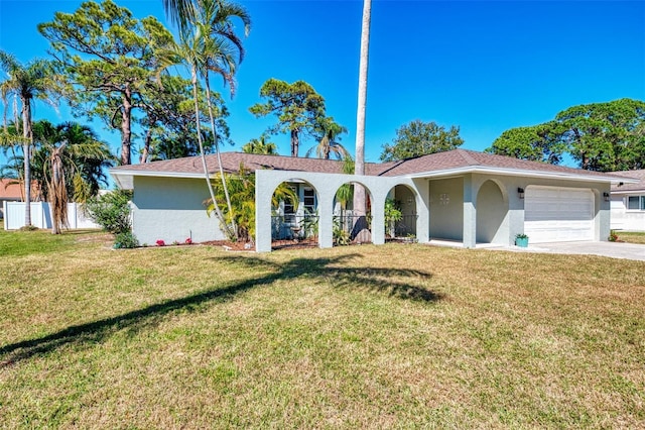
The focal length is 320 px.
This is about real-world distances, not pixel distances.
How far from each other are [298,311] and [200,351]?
1.67 metres

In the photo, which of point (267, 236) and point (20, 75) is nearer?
point (267, 236)

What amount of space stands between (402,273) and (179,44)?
1053 cm

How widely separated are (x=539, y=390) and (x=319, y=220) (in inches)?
370

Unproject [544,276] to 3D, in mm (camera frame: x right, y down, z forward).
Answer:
(5096, 1398, 7395)

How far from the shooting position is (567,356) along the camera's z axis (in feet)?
11.6

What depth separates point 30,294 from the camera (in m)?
5.94

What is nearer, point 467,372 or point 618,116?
point 467,372

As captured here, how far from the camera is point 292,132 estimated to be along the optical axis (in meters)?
28.5

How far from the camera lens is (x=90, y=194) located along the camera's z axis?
2281 cm

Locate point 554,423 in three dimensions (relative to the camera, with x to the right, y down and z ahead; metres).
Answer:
(1.80, 1.61, 2.50)

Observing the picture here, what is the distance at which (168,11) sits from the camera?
890 cm

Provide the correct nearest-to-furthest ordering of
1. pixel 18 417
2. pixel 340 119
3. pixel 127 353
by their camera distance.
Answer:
pixel 18 417 → pixel 127 353 → pixel 340 119

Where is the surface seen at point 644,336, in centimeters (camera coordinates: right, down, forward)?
(406, 153, 407)

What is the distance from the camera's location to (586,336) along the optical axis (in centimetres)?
405

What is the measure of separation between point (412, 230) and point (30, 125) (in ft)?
77.1

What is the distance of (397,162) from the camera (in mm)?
18734

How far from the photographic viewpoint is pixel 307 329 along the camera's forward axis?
14.0 ft

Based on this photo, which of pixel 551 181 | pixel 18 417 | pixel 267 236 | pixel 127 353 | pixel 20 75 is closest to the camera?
pixel 18 417

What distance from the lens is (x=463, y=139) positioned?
3944 centimetres

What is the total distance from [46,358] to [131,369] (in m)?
1.09

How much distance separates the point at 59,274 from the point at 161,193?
5.89 meters

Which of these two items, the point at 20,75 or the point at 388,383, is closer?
the point at 388,383
